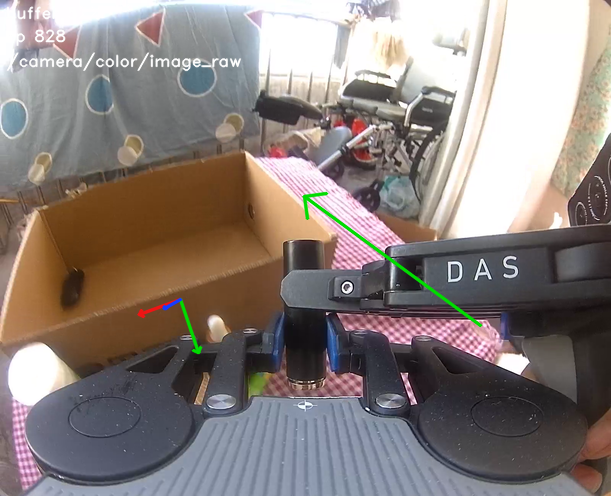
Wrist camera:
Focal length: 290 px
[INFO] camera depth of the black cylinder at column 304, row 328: 12 centimetres.
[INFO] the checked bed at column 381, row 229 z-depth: 43 centimetres.
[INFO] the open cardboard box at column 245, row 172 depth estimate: 37 centimetres.
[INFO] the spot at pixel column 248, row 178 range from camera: 37 centimetres.
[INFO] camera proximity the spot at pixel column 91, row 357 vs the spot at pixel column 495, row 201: The spot at pixel column 91, row 357.
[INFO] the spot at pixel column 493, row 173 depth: 88 centimetres.
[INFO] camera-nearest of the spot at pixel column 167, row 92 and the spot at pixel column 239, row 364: The spot at pixel column 239, row 364.
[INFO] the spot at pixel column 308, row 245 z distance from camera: 13 centimetres.
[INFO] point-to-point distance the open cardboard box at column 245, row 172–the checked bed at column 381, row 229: 22 centimetres.
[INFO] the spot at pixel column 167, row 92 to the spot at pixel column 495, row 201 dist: 155 centimetres.
